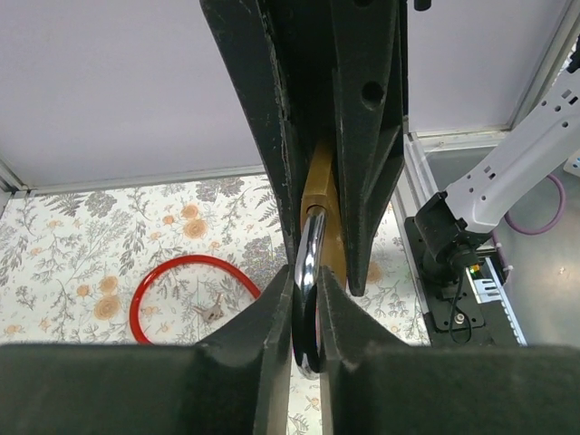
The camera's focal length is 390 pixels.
- Pick the nearer of point column 399, row 235 and point column 291, row 321.
- Of point column 399, row 235 and point column 291, row 321, the shallower in depth is point column 291, row 321.
- How far away does point column 451, row 287 sit from the point where this was shot?
- Looking through the camera, point column 451, row 287 is about 0.564 metres away.
- How far away from the viewer does point column 524, row 113 sit?
- From where the picture was taken, point column 524, row 113 is about 0.744 metres away.
- I need the actual distance from point column 399, row 235 to point column 458, row 295, not the on-screen one.
- The distance from point column 399, row 235 to point column 458, row 295 is 0.137 metres.
- Can you measure point column 307, row 137 to point column 451, row 287?
- As the crow flies, point column 307, row 137 to point column 451, row 287 is 0.480 metres.
- Depth reading at point column 458, row 295?
- Seen from the camera, point column 458, row 295 lies at a depth of 0.555 metres.
